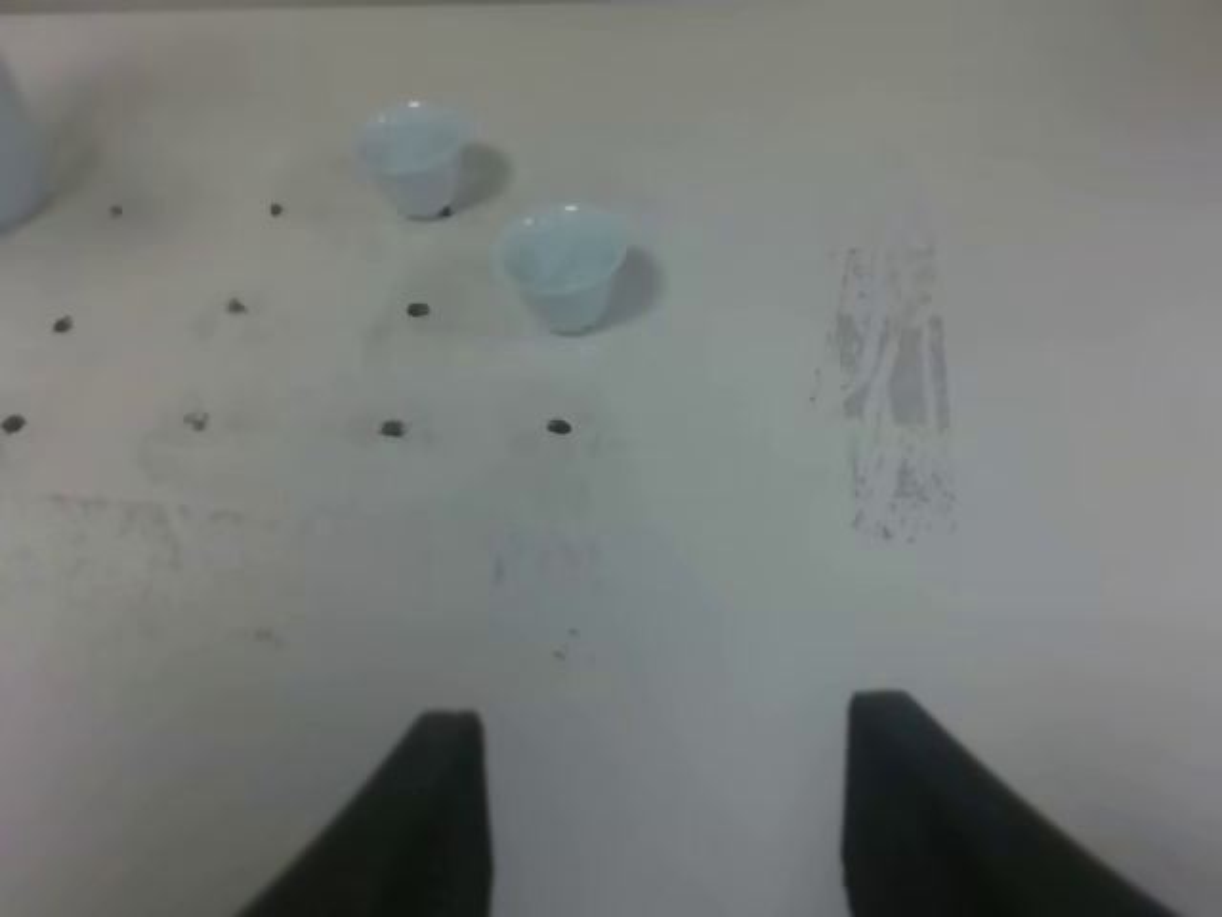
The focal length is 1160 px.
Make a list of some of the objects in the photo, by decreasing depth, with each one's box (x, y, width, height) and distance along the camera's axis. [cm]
1. light blue container: [0, 59, 50, 172], 61.2 cm
2. light blue cup: [357, 101, 115, 119], 57.6 cm
3. light blue cup: [495, 204, 133, 130], 52.5 cm

